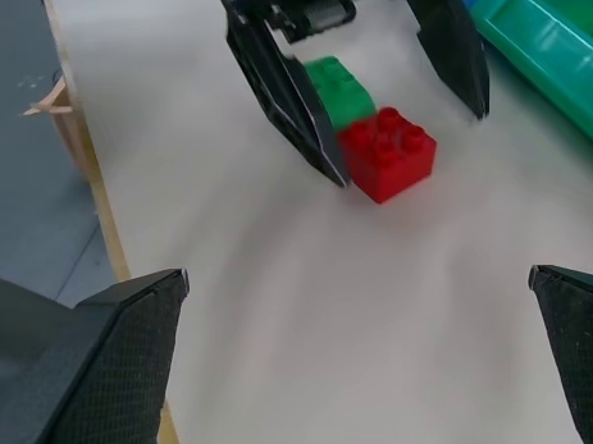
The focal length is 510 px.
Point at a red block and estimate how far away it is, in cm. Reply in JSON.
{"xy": [388, 151], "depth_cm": 20.5}
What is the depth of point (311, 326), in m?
0.182
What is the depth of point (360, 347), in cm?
17.6
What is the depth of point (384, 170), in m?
0.202
